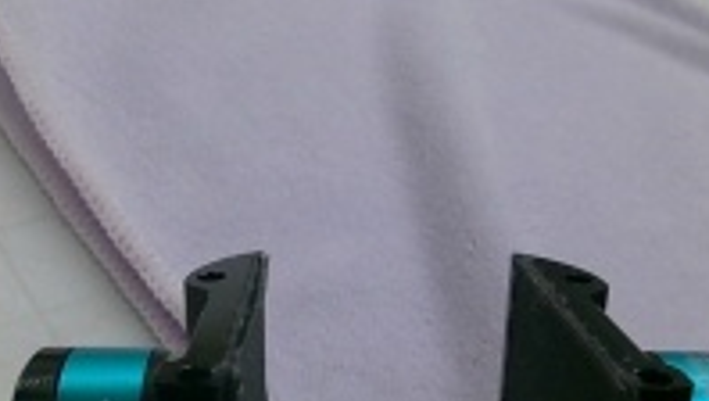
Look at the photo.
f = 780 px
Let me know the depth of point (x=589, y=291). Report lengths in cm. 9.5 centimeters
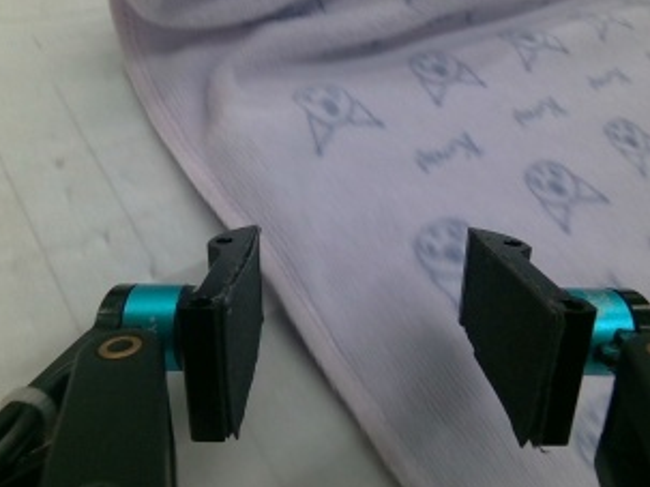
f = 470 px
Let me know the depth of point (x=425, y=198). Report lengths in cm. 13.1 centimeters
